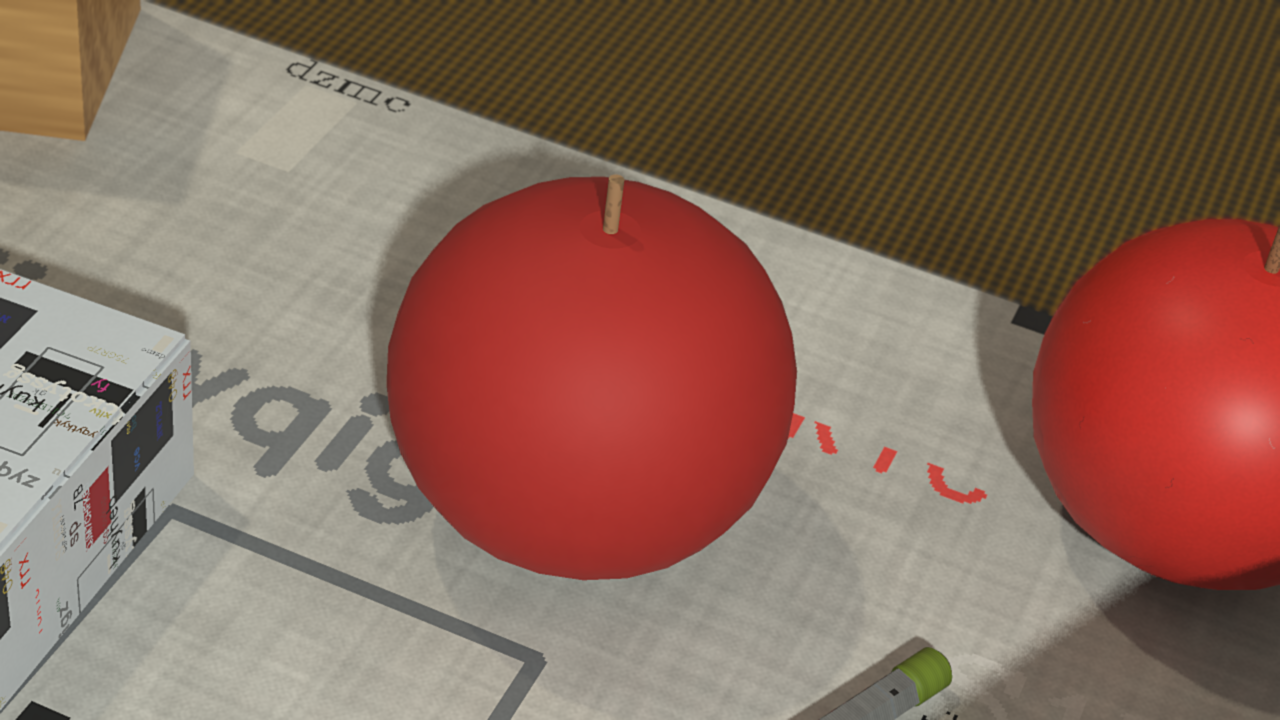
From the viewpoint of this photo, the spot at pixel (354, 146) is 50 centimetres away.
Relative to the spot at pixel (15, 255), the spot at pixel (792, 201) is further back by 118 centimetres.
Looking through the camera, the spot at pixel (280, 374) is about 44 centimetres away.
